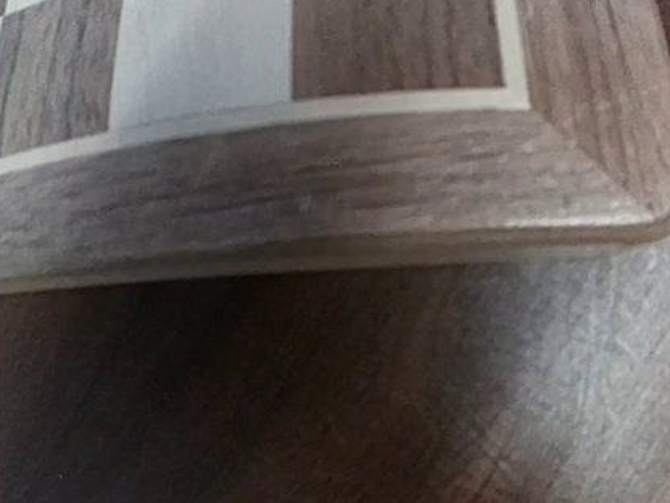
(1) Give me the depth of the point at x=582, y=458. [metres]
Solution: 0.08 m.
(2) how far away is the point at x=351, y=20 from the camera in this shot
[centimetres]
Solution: 8 cm.
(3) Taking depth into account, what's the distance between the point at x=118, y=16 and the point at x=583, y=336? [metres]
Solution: 0.10 m.
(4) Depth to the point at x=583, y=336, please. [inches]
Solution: 3 in.
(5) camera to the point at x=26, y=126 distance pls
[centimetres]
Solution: 8 cm.
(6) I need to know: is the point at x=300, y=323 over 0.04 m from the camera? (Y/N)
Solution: Y.
